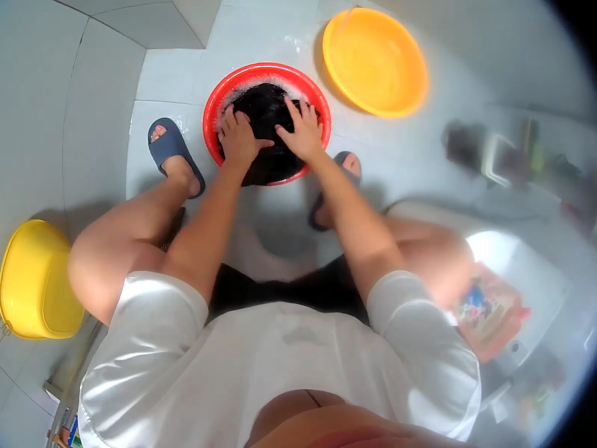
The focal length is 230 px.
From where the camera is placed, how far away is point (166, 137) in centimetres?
60.5

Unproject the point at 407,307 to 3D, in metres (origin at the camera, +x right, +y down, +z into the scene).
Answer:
(0.146, 0.109, 0.265)

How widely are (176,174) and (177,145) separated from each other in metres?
0.123

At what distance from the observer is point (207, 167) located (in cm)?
75.5

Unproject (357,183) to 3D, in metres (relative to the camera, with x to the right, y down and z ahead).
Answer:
(0.205, -0.137, 0.772)

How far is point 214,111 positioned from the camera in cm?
57.7

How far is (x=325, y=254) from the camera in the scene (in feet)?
2.851

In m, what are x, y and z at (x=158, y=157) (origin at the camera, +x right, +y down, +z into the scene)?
(-0.436, -0.213, 0.608)

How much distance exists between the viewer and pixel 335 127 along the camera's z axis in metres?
0.755

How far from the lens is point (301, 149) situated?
1.648 feet

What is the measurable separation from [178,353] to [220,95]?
63.4cm

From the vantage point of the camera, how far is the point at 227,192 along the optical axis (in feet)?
1.341

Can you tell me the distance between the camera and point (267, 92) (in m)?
0.580

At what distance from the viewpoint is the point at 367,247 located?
0.372 m

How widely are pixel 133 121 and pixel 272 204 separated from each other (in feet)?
1.911

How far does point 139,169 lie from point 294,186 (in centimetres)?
54.8
